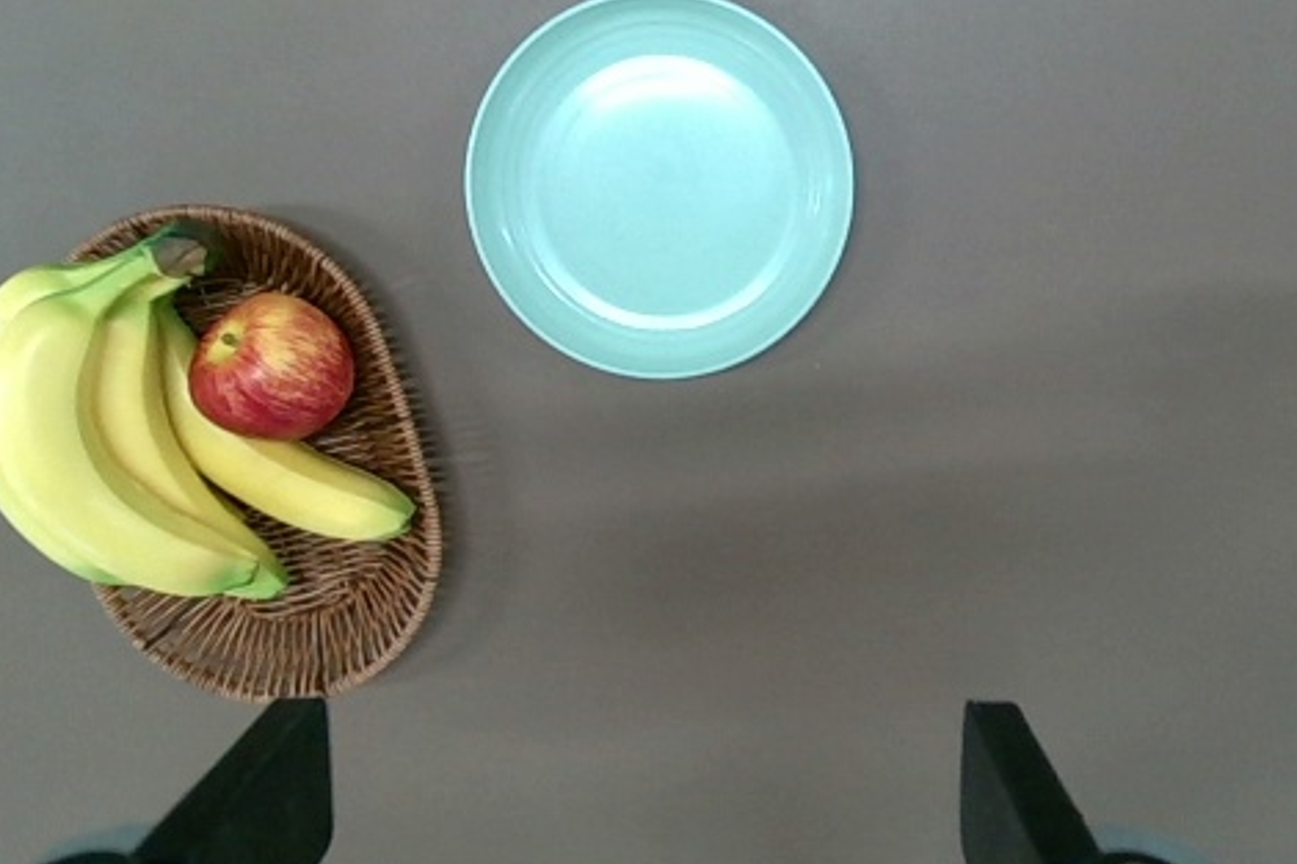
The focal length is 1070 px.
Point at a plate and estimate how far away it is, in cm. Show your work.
Location: (658, 167)
Edges: (467, 183), (851, 183)
Apparent size = 851 - 467 = 384 px
Real size ~ 19.4 cm
Distance = focal length * real size / apparent size = 1070 * 19.4 / 384 = 54.1 cm
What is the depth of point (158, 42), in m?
0.57
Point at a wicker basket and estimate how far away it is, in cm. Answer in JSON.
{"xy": [351, 611], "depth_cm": 59.7}
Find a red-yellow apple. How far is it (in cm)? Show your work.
Location: (271, 374)
Edges: (191, 365), (351, 365)
Apparent size = 351 - 191 = 160 px
Real size ~ 7.5 cm
Distance = focal length * real size / apparent size = 1070 * 7.5 / 160 = 50.2 cm
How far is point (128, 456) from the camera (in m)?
0.52
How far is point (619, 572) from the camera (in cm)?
60.2
